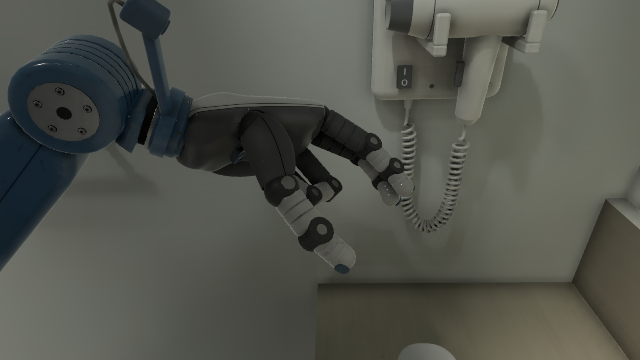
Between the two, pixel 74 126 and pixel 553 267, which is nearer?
pixel 74 126

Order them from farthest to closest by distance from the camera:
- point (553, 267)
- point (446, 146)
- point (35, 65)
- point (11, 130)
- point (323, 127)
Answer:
point (553, 267) > point (446, 146) > point (323, 127) > point (11, 130) > point (35, 65)

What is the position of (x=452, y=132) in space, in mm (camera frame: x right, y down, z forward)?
(191, -68, 552)

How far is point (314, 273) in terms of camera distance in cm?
69.7

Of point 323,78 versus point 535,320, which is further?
point 535,320

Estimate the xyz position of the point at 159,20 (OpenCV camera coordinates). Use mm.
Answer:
(-102, -101, 243)

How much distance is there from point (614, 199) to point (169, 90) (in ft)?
2.154

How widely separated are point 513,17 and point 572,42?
6.96 inches

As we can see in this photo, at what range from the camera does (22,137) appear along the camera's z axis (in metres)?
0.301

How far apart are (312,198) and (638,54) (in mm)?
464

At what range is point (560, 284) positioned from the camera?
27.03 inches

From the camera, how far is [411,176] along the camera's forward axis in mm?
549

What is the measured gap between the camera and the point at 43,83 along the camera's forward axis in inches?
10.89

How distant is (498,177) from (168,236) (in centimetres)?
55.0

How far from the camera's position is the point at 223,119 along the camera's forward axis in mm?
335

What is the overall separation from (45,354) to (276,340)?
0.514 metres

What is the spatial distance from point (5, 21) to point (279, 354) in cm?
73.4

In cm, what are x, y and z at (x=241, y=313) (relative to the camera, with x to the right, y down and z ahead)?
(-15.5, 26.3, 75.6)

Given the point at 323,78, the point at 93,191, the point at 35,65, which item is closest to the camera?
the point at 35,65

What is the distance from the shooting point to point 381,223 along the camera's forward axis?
637 millimetres

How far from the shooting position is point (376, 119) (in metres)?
0.544

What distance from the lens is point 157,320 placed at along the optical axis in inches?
30.40

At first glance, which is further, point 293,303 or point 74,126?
point 293,303
